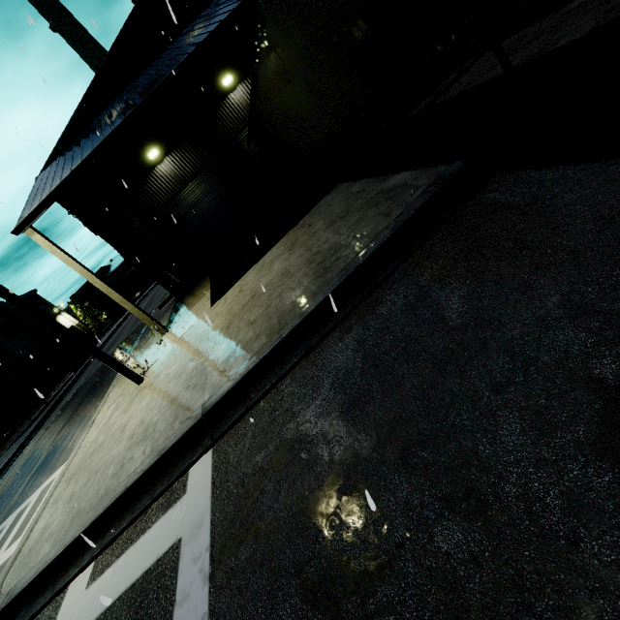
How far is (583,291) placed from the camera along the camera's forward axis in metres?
2.34

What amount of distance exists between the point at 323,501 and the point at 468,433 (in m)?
1.31

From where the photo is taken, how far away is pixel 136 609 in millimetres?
3203

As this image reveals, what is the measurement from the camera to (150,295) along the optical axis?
4200 cm

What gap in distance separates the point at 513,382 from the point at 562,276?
3.42 feet

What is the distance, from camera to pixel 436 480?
6.95ft

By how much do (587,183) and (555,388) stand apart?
233cm

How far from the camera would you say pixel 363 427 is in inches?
112

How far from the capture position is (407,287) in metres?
3.88

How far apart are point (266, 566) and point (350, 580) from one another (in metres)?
0.84

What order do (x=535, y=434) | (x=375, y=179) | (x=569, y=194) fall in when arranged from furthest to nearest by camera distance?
1. (x=375, y=179)
2. (x=569, y=194)
3. (x=535, y=434)

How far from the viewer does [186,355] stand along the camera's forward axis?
7676 millimetres

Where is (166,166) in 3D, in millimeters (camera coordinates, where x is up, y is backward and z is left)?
(7095, -15289, 7095)

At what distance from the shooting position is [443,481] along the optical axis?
82.1 inches

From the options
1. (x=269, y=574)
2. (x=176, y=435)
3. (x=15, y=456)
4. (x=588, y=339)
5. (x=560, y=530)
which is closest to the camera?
(x=560, y=530)

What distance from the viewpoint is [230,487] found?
3529 millimetres

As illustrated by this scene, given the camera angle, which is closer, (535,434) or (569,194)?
(535,434)

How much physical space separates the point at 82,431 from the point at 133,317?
92.5 feet

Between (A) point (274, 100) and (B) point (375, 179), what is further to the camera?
(A) point (274, 100)

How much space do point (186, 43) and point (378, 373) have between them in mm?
13928

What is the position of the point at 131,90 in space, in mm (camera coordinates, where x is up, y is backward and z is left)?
(8792, -12422, 7162)

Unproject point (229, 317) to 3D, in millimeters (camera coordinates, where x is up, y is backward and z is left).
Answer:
(-174, -7422, 1937)

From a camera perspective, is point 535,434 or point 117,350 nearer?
point 535,434
